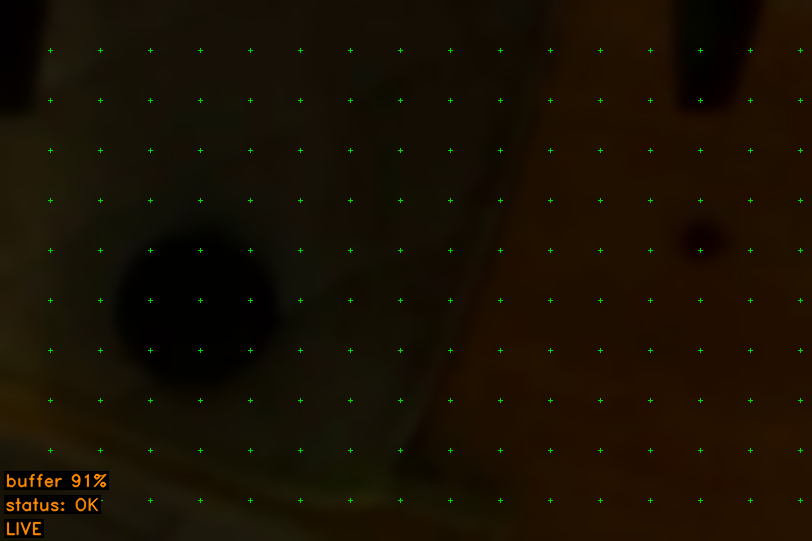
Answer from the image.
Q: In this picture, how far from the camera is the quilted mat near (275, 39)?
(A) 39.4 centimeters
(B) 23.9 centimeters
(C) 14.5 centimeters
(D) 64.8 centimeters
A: A
